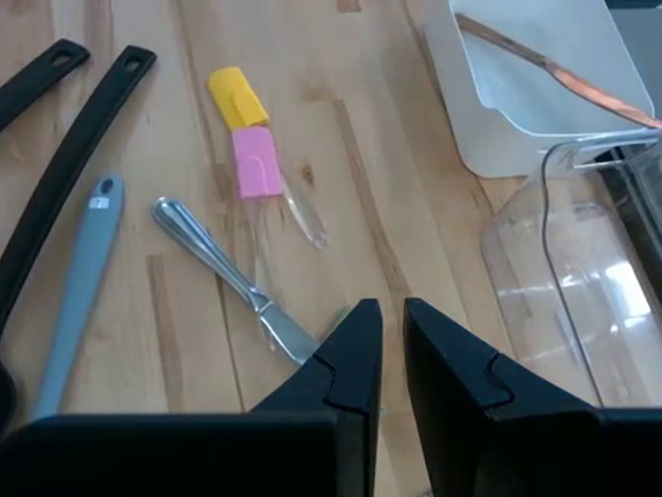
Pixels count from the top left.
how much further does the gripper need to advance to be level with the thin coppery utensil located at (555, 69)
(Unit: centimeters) 31.9cm
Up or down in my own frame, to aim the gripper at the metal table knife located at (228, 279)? down
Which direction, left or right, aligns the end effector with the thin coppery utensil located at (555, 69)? right
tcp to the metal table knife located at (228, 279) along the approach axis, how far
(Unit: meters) 0.188m
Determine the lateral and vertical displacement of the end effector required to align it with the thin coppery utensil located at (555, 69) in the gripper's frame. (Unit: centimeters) right 16.2cm, up 6.2cm
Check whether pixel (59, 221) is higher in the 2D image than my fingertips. yes
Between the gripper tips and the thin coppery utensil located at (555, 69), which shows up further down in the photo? the gripper tips
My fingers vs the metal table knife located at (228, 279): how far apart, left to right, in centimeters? left 9.9cm
